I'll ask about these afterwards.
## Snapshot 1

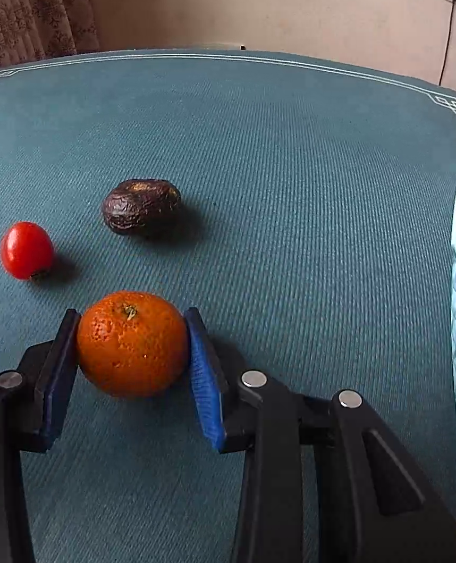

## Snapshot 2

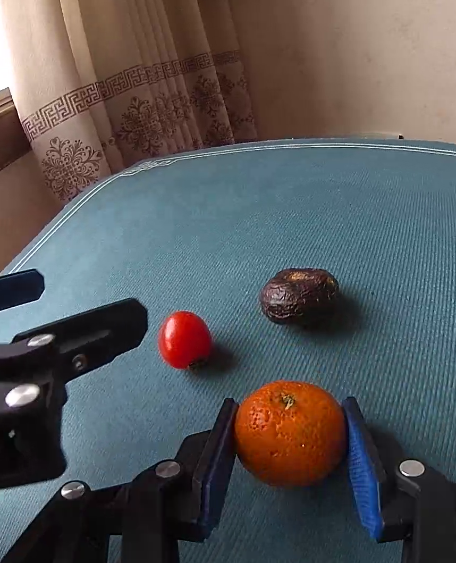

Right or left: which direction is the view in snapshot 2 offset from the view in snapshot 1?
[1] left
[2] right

[1] left

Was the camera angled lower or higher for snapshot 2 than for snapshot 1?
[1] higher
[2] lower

[1] higher

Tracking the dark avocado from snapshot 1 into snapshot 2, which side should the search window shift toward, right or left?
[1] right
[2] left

[1] right

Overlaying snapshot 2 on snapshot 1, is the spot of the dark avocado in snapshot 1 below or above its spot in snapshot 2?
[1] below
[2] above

[2] above

